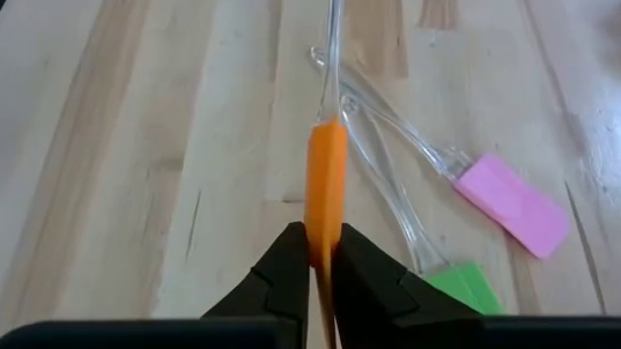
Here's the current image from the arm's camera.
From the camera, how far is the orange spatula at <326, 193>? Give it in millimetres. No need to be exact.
93 mm

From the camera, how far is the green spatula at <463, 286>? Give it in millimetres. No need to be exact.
189 mm

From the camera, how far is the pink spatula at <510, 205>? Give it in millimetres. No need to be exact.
212 mm

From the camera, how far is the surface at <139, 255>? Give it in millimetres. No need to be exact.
182 mm

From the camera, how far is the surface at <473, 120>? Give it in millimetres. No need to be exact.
242 mm

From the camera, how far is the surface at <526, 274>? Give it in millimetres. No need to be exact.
201 mm

